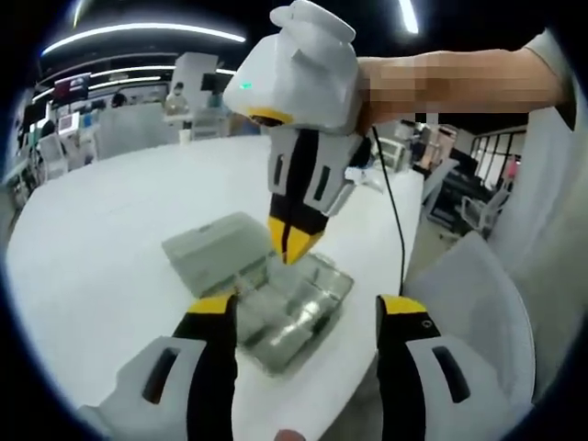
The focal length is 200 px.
Q1. Is pixel (220, 300) more in the foreground than pixel (303, 191)? Reply YES or NO.
A1. YES

Q2. Can you see whether pixel (381, 178) or pixel (326, 118) is farther from the camera?
A2. pixel (381, 178)

Q3. Depth reading at pixel (394, 280)? I need it in millimetres.
A3. roughly 322 mm

Q4. Let me check the distance from pixel (220, 300) to pixel (394, 280). I need it in millimetres.
A4. roughly 325 mm

Q5. Am I right that pixel (310, 349) is closer to the camera than pixel (173, 188), or not? Reply YES or NO.
A5. YES

Q6. Straight-line distance, pixel (381, 178) to pixel (303, 191)? I need it in millimetres.
A6. roughly 903 mm

Q7. What is the true 3D distance from pixel (326, 118) to pixel (310, 349)? I need it in millimetres.
A7. roughly 235 mm

